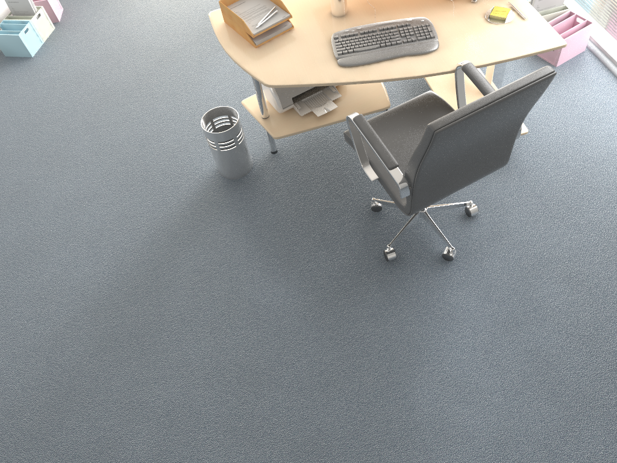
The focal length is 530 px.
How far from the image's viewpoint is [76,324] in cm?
265

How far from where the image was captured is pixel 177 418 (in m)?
2.31

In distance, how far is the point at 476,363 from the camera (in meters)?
2.29

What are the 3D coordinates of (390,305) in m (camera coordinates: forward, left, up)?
(2.50, -0.38, -0.35)

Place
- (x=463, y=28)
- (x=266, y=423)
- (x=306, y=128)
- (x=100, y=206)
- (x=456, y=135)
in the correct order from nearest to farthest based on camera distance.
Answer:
(x=456, y=135)
(x=266, y=423)
(x=463, y=28)
(x=306, y=128)
(x=100, y=206)

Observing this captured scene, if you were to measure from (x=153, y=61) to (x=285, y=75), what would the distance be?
182 cm

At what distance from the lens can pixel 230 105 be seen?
136 inches

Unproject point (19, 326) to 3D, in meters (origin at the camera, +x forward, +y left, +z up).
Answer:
(2.68, 1.45, -0.48)

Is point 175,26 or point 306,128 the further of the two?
point 175,26

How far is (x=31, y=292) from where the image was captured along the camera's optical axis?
2797 mm

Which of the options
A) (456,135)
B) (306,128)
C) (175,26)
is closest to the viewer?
(456,135)

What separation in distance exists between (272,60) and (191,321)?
1.30 meters

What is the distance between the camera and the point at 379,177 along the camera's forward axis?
2.29 m

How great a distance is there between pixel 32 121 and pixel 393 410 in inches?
119

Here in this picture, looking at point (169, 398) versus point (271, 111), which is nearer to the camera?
point (169, 398)

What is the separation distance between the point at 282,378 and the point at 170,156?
1601 millimetres

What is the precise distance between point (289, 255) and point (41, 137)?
1.98 metres

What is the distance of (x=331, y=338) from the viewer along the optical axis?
2.44 meters

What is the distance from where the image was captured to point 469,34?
7.96ft

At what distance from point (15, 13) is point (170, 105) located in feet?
5.49

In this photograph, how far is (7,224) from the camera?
3097 millimetres

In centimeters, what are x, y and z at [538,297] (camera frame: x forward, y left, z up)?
(243, -105, -30)

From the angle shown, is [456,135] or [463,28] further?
[463,28]
